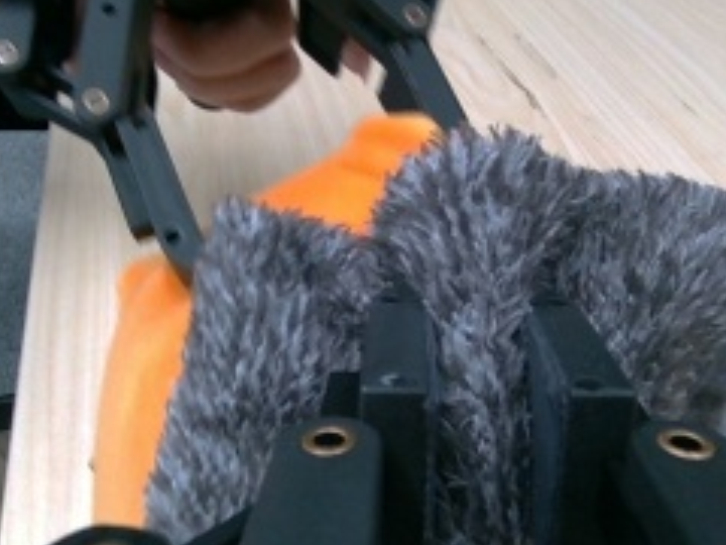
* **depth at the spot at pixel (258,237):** 9.9 cm
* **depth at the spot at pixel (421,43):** 16.2 cm
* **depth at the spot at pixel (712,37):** 41.4 cm
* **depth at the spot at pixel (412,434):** 7.3 cm
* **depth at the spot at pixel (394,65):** 16.2 cm
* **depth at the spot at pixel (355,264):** 10.1 cm
